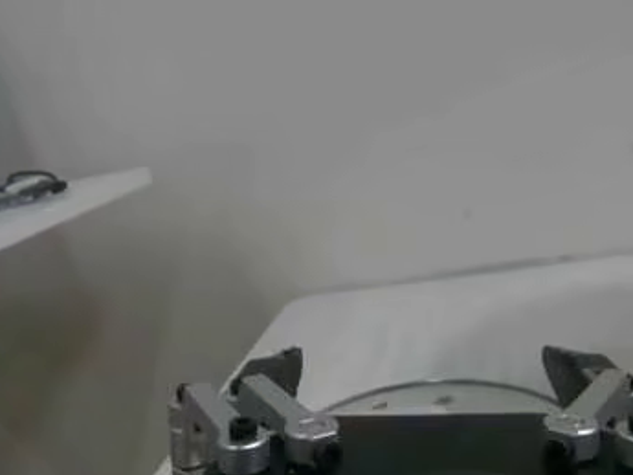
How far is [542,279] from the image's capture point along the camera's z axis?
0.653 metres

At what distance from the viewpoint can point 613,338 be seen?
1.654 feet

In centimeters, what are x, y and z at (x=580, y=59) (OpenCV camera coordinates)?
(28.4, -19.1, 61.1)

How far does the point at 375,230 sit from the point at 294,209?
4.14 inches

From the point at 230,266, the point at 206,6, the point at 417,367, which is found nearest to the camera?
the point at 417,367

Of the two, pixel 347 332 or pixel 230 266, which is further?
pixel 230 266

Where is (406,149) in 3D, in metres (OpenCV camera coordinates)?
(0.107, -0.104, 0.699)

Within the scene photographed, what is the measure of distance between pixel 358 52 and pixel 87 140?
0.381 meters

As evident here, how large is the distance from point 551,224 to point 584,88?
158mm

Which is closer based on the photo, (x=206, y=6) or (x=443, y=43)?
(x=443, y=43)

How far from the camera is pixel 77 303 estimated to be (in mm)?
911

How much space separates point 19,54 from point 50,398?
512 mm

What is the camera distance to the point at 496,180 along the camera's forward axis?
0.680 meters

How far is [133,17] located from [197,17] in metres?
0.084

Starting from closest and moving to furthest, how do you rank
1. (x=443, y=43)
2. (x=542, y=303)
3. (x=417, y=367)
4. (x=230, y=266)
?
(x=417, y=367) → (x=542, y=303) → (x=443, y=43) → (x=230, y=266)

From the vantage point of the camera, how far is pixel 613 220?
0.654 metres

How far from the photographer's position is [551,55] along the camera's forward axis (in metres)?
0.618

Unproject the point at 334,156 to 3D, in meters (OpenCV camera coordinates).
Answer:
(0.024, -0.098, 0.729)

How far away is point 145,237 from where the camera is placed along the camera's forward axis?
2.764ft

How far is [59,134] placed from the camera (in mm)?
831

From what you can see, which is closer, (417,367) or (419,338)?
(417,367)

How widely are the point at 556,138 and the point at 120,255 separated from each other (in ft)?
1.945

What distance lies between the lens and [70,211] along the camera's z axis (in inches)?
22.93
